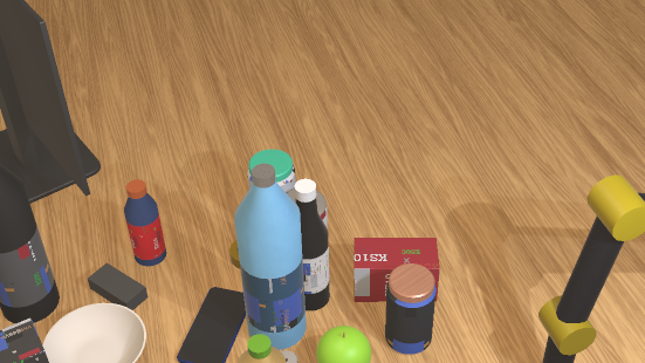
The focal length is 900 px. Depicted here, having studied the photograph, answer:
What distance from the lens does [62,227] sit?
1.529 meters

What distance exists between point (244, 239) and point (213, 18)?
954 millimetres

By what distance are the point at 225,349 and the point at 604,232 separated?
1.897 feet

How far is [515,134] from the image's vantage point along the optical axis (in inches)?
66.47

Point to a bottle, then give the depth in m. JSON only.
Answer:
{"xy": [144, 225], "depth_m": 1.398}

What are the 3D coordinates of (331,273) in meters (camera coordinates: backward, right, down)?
(-1.437, 0.015, 0.147)

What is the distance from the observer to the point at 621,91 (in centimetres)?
177.9

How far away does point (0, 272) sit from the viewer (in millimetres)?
1297

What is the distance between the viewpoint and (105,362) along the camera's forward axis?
1.313 m

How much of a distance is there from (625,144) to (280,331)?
0.771m

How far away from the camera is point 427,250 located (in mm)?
1367

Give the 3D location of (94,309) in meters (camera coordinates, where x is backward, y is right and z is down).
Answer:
(-1.352, -0.342, 0.192)

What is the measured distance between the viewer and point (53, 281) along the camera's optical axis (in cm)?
138.0

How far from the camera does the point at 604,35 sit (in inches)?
76.04

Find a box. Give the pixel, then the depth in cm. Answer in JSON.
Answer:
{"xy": [384, 259], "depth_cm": 135.5}

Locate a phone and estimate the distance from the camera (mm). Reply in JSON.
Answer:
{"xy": [213, 329], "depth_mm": 1347}
